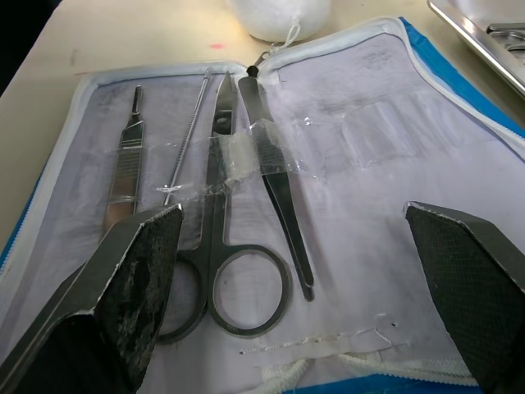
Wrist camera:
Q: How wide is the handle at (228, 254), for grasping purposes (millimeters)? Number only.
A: 22
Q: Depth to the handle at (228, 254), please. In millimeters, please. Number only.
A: 95
